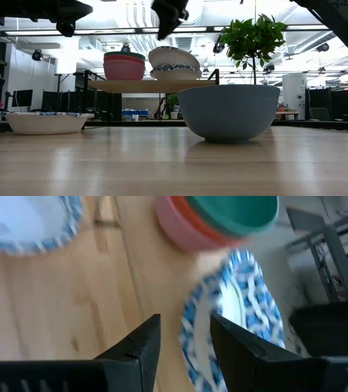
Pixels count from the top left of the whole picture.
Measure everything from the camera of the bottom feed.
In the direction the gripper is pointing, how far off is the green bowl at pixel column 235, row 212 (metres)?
I'd say 0.176 m.
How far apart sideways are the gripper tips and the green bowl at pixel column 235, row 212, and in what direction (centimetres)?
From here, 7.8 cm to the right.
